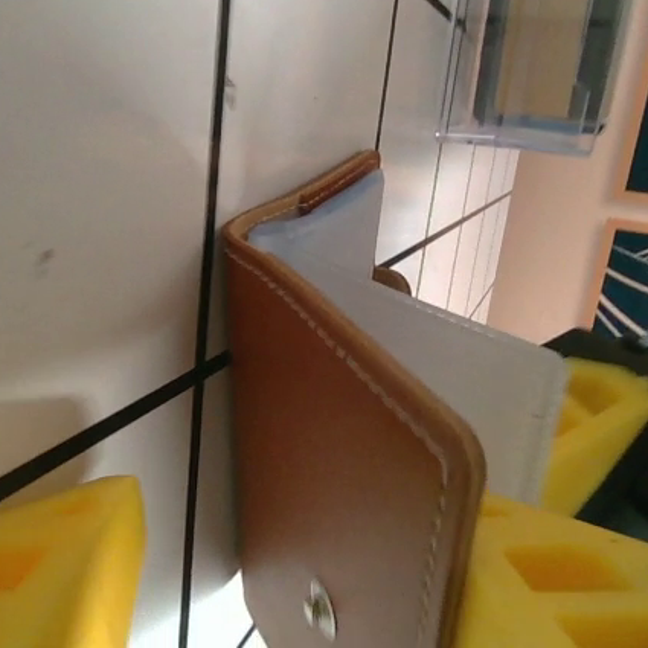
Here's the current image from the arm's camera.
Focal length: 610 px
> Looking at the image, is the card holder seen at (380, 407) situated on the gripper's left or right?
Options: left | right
right
